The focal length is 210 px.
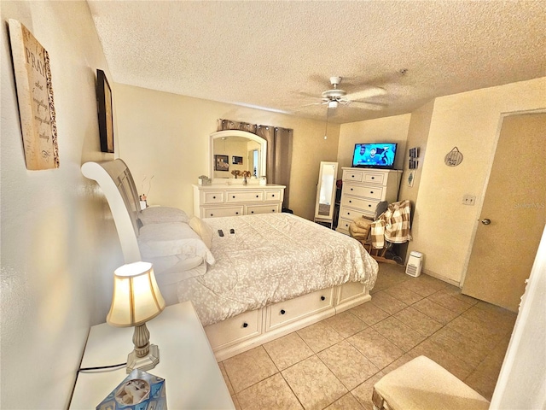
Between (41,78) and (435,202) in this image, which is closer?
(41,78)

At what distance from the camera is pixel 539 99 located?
209 centimetres

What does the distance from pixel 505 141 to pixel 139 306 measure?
3.52 m

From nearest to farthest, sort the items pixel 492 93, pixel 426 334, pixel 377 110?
pixel 426 334
pixel 492 93
pixel 377 110

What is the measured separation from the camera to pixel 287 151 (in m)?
4.24

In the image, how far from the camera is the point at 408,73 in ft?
6.97

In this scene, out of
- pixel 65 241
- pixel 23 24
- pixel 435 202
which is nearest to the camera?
pixel 23 24

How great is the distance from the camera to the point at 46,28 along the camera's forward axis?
713mm

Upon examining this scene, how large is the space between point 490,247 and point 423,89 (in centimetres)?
196

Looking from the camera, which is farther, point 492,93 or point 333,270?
point 492,93

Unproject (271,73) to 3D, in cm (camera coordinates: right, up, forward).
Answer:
(-1, 140, 230)

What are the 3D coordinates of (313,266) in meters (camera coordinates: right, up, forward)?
(0.35, -0.53, 1.85)

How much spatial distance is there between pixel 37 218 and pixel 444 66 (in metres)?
2.89

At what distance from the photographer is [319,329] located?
1.98 m

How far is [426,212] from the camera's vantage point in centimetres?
304

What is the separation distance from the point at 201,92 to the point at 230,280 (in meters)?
2.68

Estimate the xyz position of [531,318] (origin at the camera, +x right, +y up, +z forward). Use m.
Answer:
(0.62, -0.27, 0.51)

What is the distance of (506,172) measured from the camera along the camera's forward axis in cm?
231

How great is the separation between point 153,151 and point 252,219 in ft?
5.92

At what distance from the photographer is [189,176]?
3.48 meters

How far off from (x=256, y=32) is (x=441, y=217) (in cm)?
306

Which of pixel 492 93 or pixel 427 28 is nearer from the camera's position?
pixel 427 28

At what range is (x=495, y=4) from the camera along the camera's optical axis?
123 cm
